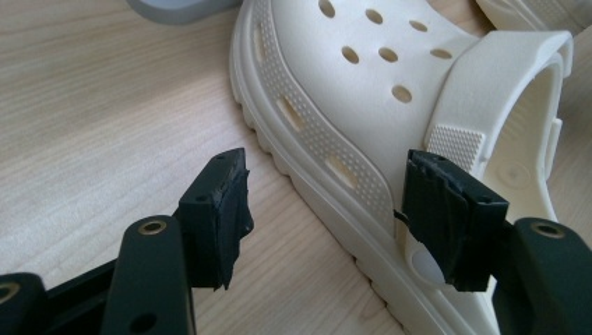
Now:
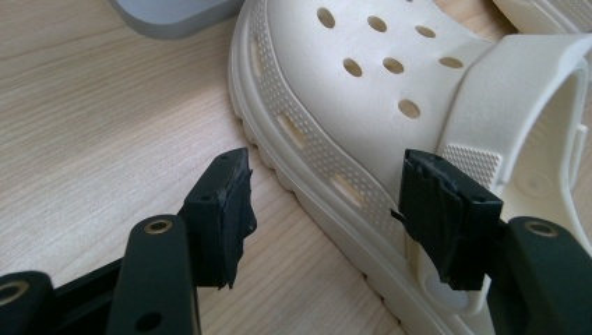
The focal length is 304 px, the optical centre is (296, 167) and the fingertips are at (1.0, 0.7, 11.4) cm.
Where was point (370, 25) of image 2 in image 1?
[368, 17]
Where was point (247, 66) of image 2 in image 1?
[249, 52]
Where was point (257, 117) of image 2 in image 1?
[257, 102]
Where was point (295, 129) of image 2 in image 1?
[293, 112]
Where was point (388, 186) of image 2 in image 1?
[383, 170]
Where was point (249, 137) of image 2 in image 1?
[247, 122]
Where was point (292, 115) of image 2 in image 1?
[291, 98]
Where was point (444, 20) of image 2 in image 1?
[435, 17]
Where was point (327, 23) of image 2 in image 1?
[327, 12]
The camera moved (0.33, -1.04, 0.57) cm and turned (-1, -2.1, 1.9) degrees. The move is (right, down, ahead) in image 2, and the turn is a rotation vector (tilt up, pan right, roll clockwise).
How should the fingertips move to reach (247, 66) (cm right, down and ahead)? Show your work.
Match in image 1: (249, 52)
Lens distortion: small
Without the rotation = (249, 52) rotated by (1, 2.1, -1.9) degrees = (256, 48)
Shift in y = 48 − 66 = -18 px
Pixels from centre = 48 − 167 = -119 px
Depth = (focal length × move down − pixels from centre × move ahead) ÷ shift = (304 × (-1.04) − (-119) × 0.57) ÷ (-18) = (-316.16 − (-67.83)) ÷ (-18) = -248.33 ÷ (-18) = 13.8 cm
Right of the camera = (x − centre x) × depth ÷ focal length = (247 − 296) × 13.8 ÷ 304 = -2.2 cm
Down from the camera = (y − centre y) × depth ÷ focal length = (66 − 167) × 13.8 ÷ 304 = -4.6 cm
Offset = (right, down, depth) − fingertips = (-2.2, -4.6, 13.8) − (1.0, 0.7, 11.4) = (-3.2, -5.3, 2.4) cm
Would closing now pinch that exact spot? no
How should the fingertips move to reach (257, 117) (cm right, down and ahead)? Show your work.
Match in image 1: (257, 102)
Lens distortion: small
Without the rotation = (257, 102) rotated by (1, 2.1, -1.9) degrees = (266, 98)
Shift in y = 98 − 117 = -19 px
Pixels from centre = 98 − 167 = -69 px
Depth = (focal length × move down − pixels from centre × move ahead) ÷ shift = (304 × (-1.04) − (-69) × 0.57) ÷ (-19) = (-316.16 − (-39.33)) ÷ (-19) = -276.83 ÷ (-19) = 14.6 cm
Right of the camera = (x − centre x) × depth ÷ focal length = (257 − 296) × 14.6 ÷ 304 = -1.9 cm
Down from the camera = (y − centre y) × depth ÷ focal length = (117 − 167) × 14.6 ÷ 304 = -2.4 cm
Offset = (right, down, depth) − fingertips = (-1.9, -2.4, 14.6) − (1.0, 0.7, 11.4) = (-2.9, -3.1, 3.2) cm
Would closing now pinch that exact spot? no
